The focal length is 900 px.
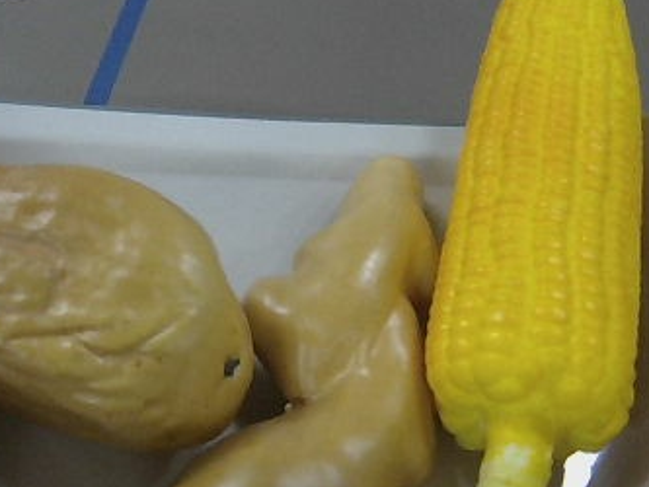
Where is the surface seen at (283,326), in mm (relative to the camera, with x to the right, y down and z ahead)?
(-11, 21, 233)

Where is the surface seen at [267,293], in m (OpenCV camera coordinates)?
(-0.015, 0.013, 0.240)

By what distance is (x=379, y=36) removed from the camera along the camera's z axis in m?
0.41

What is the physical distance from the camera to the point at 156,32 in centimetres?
40.7

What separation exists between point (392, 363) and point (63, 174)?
94 millimetres

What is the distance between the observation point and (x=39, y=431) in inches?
9.16

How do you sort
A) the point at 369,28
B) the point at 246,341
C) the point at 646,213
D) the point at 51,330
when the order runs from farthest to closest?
the point at 369,28, the point at 646,213, the point at 246,341, the point at 51,330

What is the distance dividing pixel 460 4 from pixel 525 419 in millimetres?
257

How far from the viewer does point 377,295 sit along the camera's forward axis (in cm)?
23.7

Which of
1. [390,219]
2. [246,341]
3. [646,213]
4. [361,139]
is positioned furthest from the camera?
[361,139]

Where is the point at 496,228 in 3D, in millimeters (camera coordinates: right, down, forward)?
(44, -4, 238)

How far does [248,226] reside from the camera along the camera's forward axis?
11.28 inches

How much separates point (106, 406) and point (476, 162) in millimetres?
122

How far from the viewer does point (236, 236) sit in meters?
0.28

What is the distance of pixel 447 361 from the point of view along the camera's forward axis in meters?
0.22

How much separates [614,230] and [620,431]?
0.05m

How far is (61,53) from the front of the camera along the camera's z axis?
0.40 meters

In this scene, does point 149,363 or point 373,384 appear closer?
point 149,363

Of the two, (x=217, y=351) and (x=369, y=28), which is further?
(x=369, y=28)

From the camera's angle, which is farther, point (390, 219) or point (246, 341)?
point (390, 219)

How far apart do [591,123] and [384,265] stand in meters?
0.07

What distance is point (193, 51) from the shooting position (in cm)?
40.1

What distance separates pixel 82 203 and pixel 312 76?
19.9cm
